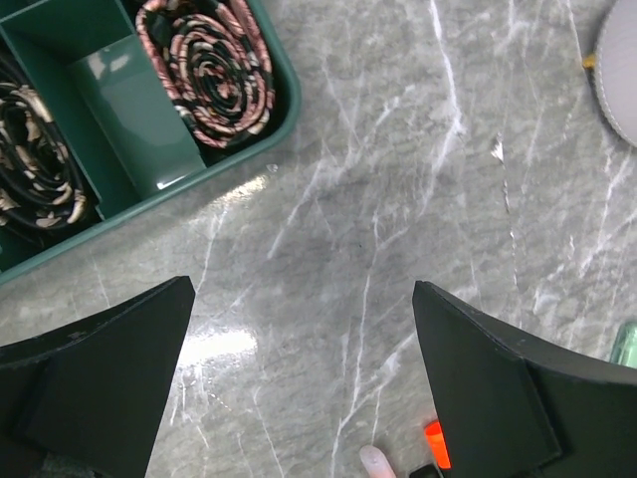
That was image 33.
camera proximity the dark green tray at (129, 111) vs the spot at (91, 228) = the spot at (91, 228)
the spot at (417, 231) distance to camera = 30.4 cm
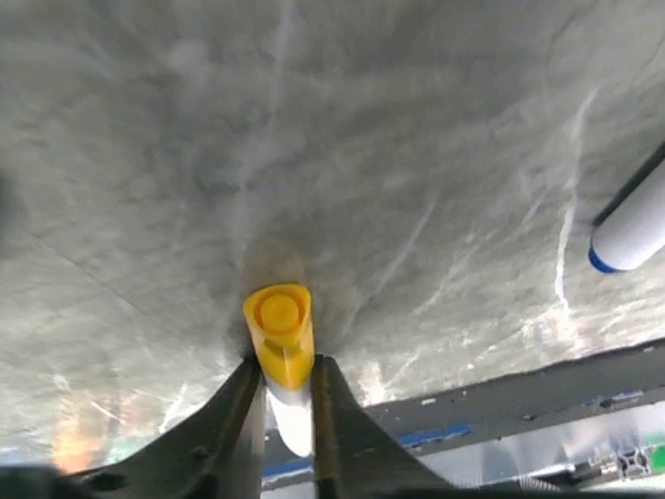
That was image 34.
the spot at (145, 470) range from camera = 7.4 cm
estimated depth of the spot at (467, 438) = 28.8 cm
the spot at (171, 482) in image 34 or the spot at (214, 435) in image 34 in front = the spot at (171, 482) in image 34
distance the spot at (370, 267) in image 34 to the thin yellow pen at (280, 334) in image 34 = 2.0 cm
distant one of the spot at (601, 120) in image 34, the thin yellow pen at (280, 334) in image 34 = the thin yellow pen at (280, 334) in image 34
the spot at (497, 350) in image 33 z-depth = 8.2 cm
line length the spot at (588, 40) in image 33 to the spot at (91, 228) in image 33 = 37.8 cm
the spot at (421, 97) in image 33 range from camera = 29.3 cm
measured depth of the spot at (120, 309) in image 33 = 10.8 cm
